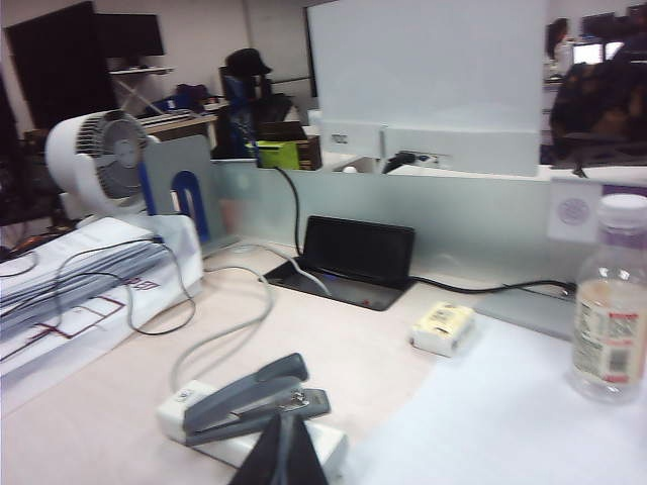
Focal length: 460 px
The image puts the spot at pixel (419,247) at a depth of 77 centimeters.
The image puts the spot at pixel (581,348) at a depth of 45 centimeters.
Depth-wise, of the spot at pixel (466,83) and the spot at pixel (13,403), the nearer is the spot at pixel (13,403).
For the spot at pixel (197,167) versus the spot at pixel (355,264), the deeper object is the spot at pixel (197,167).
The camera is separated from the spot at pixel (168,150) by 92 centimeters.
Measured point to point, the spot at pixel (355,264) and the spot at pixel (13,403) are 52 centimeters apart.
